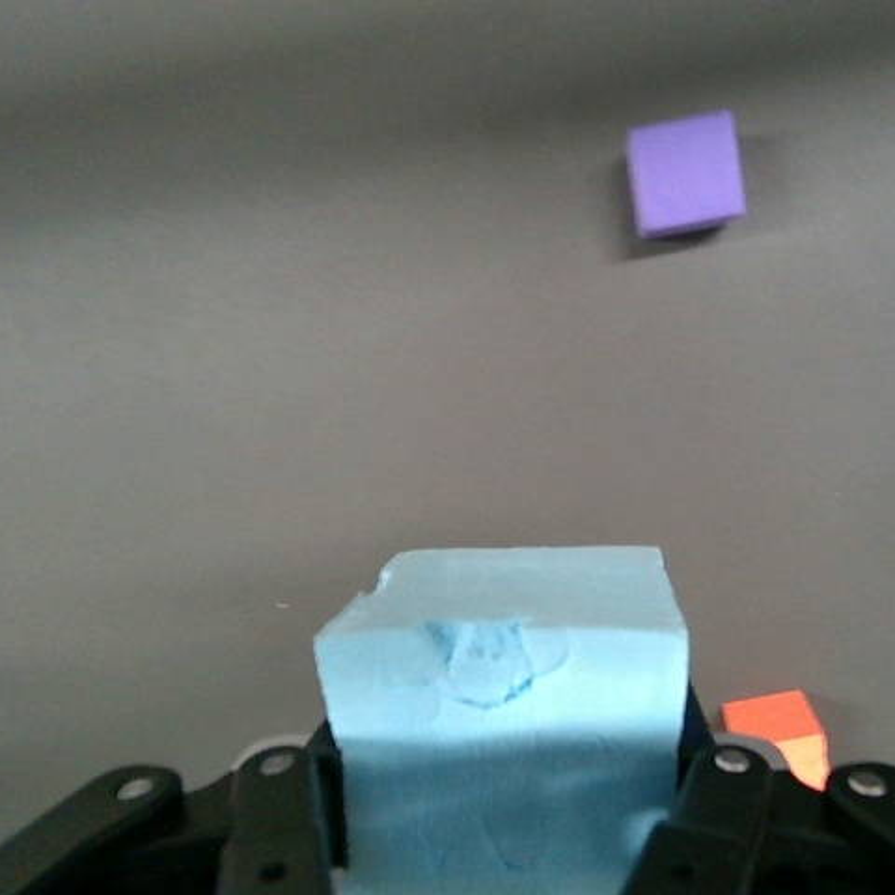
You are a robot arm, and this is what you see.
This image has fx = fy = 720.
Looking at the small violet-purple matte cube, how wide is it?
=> 65 mm.
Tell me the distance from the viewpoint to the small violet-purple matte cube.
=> 433 mm.
